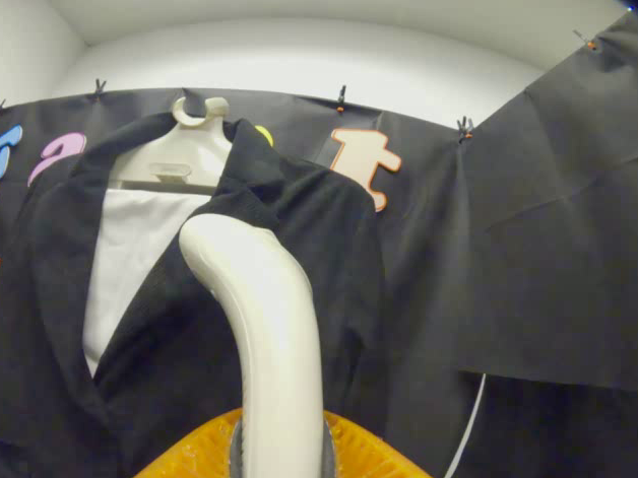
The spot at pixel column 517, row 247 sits 57 cm from the camera.
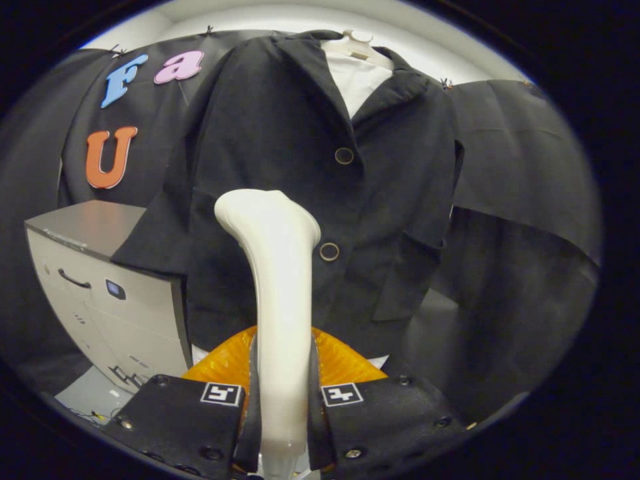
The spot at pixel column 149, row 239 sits 22 cm from the camera.
